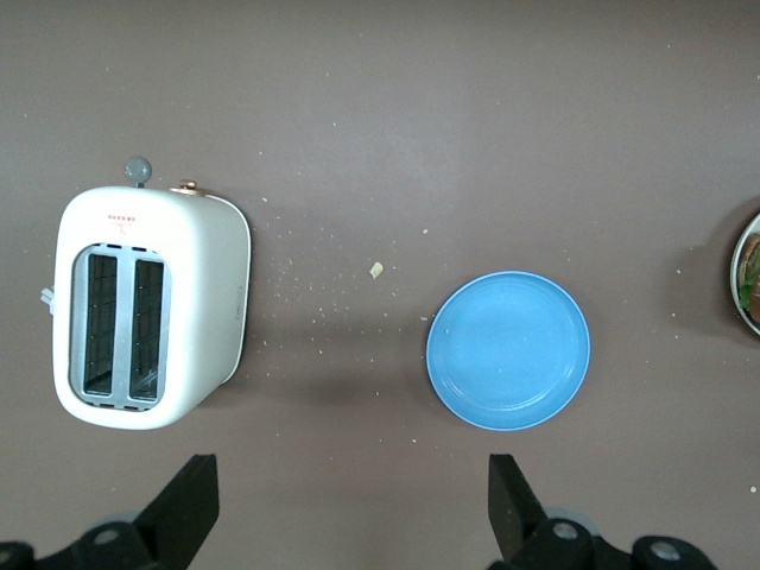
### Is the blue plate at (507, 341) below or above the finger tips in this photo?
above

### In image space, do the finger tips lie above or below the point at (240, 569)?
above

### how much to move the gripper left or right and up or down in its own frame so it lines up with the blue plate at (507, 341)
16.2 cm to the right, then 3.7 cm down

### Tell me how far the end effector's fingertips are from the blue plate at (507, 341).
about 43.6 cm

